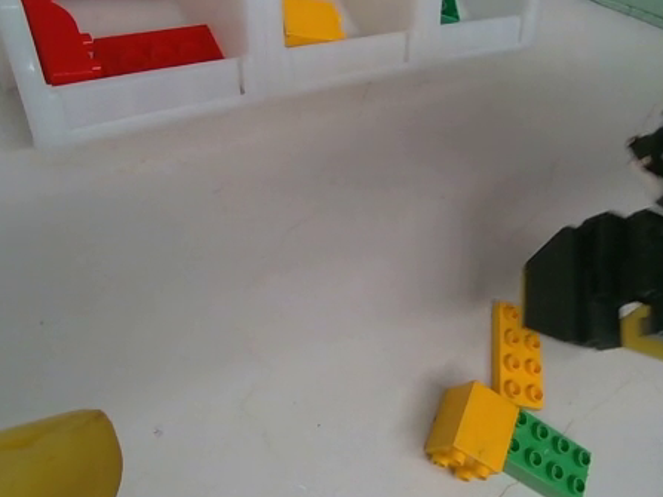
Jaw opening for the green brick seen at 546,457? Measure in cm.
3.5 centimetres
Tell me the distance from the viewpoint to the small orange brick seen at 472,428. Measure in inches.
12.0 inches
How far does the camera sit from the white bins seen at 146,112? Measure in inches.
11.4 inches
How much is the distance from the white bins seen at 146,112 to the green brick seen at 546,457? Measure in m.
0.286 metres
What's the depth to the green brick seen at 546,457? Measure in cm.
33.1 centimetres
